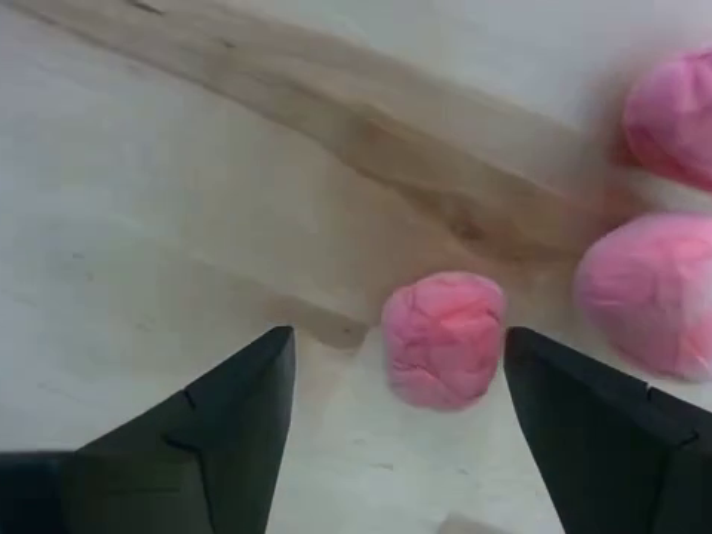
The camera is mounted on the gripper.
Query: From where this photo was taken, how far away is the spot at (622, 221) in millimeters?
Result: 104 millimeters
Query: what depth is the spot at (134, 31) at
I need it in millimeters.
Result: 94 millimeters
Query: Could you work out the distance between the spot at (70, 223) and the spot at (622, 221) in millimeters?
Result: 121 millimeters
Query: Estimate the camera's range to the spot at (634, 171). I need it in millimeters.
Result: 100 millimeters
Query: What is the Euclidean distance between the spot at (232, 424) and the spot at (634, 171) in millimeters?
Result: 93 millimeters
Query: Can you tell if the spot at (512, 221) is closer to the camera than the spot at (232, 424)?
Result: no
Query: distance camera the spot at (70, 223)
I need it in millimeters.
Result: 108 millimeters
